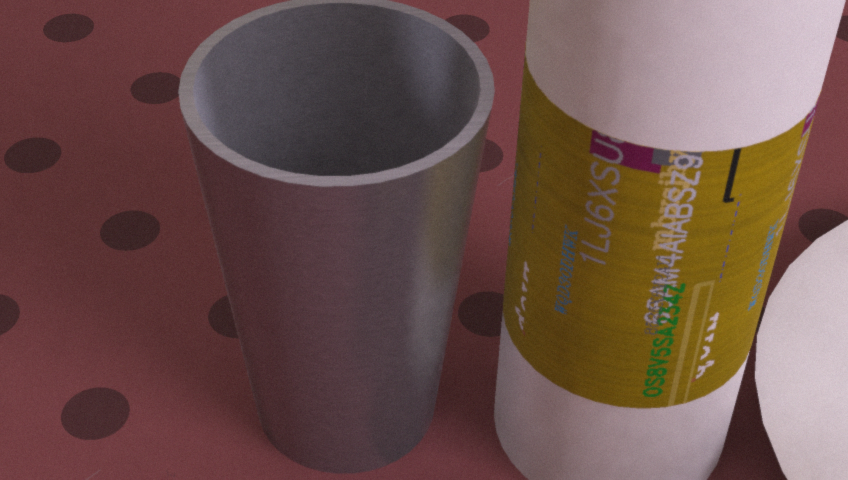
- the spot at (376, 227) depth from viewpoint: 275 millimetres
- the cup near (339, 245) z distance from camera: 277 millimetres
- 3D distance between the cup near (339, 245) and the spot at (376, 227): 9 millimetres
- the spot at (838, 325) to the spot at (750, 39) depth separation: 125 millimetres
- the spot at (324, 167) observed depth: 337 millimetres
